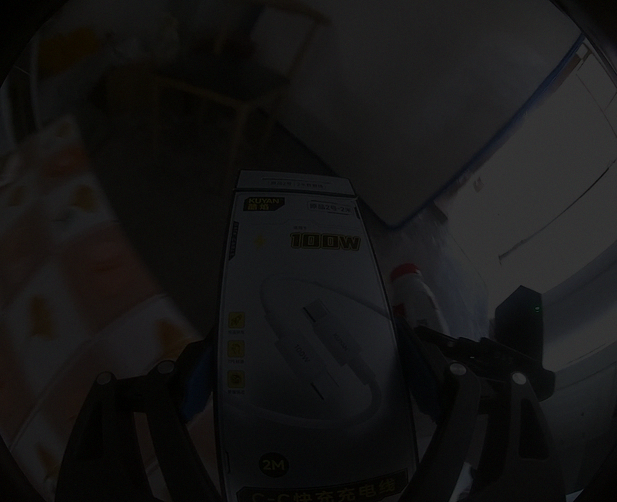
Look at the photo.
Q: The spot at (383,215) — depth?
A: 1115 millimetres
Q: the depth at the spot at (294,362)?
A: 84 millimetres
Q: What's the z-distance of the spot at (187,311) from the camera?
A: 585 millimetres
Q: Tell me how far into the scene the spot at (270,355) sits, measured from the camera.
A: 84 millimetres
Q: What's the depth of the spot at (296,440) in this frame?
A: 65 millimetres
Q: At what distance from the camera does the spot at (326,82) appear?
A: 862 millimetres
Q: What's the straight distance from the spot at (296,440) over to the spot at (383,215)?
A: 1148 millimetres
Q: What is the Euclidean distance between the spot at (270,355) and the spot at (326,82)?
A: 1154 millimetres
